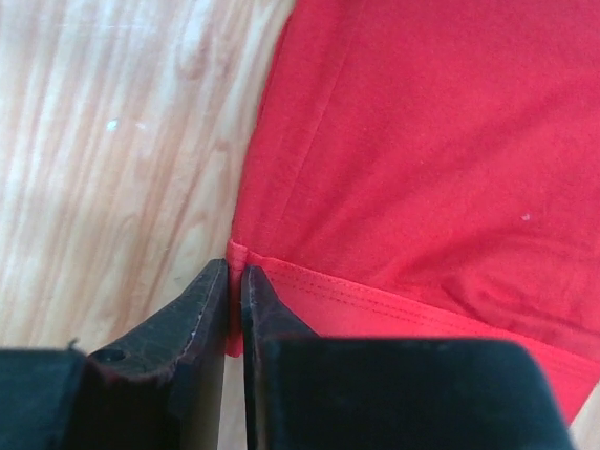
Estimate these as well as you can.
Question: Checking: how far is the point at x=31, y=279 from my camera right now?
Answer: ~127 millimeters.

Question: In three-dimensional space, how far apart are the point at x=334, y=141 and the point at x=415, y=205?
Answer: ~37 millimeters.

Question: Distance of the point at x=415, y=205 from the lens?
Answer: ~163 millimeters.

Question: Which is further off, the point at x=126, y=156 or the point at x=542, y=143?
Answer: The point at x=542, y=143.

Question: Would you say the point at x=290, y=198 lies more than 100 millimeters from where the camera is?
Answer: Yes.

